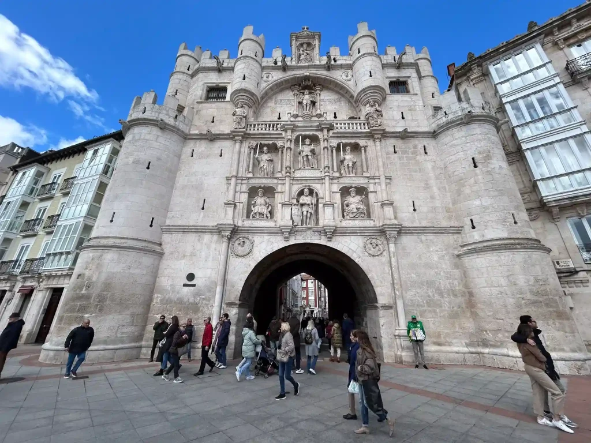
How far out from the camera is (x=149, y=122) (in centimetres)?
1483

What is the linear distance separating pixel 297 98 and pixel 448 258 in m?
14.9

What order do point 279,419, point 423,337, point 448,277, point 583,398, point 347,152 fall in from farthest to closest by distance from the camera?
point 347,152 → point 448,277 → point 423,337 → point 583,398 → point 279,419

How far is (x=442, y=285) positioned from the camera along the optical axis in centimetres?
1205

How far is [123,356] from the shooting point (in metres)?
10.6

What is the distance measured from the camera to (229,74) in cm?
1964

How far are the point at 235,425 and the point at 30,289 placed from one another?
77.3 ft

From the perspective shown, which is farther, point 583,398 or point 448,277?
point 448,277

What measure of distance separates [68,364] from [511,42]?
101 feet

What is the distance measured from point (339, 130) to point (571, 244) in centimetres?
1422

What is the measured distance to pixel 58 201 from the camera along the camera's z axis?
858 inches

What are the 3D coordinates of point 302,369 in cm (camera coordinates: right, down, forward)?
(27, 559, 947)

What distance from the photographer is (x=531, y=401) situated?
617 centimetres

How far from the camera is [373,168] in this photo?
14898 mm

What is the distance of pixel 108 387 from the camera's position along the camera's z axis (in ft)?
22.6

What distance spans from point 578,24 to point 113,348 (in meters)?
33.5

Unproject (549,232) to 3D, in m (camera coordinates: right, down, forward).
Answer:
(14.41, 0.61, 14.24)

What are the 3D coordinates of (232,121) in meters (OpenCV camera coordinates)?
(-4.30, -6.82, 17.06)

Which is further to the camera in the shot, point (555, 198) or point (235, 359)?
point (555, 198)

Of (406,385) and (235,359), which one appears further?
(235,359)

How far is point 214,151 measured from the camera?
620 inches

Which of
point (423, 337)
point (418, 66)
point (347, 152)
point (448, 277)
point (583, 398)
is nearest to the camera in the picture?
point (583, 398)

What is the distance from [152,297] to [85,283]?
8.99 ft
